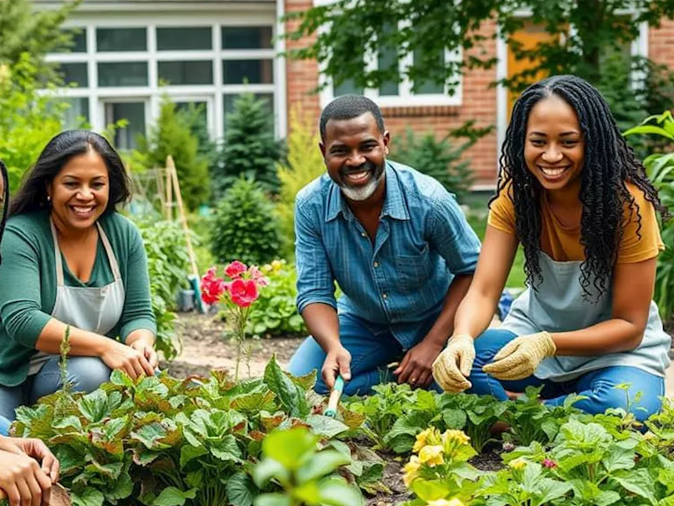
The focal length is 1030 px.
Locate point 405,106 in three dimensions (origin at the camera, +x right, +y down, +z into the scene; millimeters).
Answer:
(964, -2073, 14653)

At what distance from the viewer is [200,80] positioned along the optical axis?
16.4 meters

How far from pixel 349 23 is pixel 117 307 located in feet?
20.5

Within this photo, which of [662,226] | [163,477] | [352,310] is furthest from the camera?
[662,226]

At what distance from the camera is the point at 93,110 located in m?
16.1

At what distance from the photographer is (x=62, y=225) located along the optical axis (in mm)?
3454

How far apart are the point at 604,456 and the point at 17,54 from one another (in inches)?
446

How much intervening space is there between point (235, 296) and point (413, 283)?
3.09 ft

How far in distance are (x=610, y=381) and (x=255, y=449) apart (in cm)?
140

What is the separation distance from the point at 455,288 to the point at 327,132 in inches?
30.4

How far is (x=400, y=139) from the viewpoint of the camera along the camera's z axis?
46.6ft

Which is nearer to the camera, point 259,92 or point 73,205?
point 73,205

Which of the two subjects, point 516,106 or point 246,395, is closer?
point 246,395

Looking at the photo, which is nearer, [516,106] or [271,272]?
[516,106]

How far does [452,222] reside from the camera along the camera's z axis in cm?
375

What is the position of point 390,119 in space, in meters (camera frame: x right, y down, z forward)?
(0.76, -1.90, 14.78)

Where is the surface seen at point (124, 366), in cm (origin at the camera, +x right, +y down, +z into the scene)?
(-66, 36, 319)

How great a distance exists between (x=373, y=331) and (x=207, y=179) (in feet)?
31.7

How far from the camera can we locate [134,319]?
3.61 metres

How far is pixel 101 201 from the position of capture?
3.39 m

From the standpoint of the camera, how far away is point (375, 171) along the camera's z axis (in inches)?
141

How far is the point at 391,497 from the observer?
2.83 m

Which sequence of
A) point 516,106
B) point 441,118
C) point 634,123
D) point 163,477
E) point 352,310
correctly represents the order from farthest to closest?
point 441,118
point 634,123
point 352,310
point 516,106
point 163,477
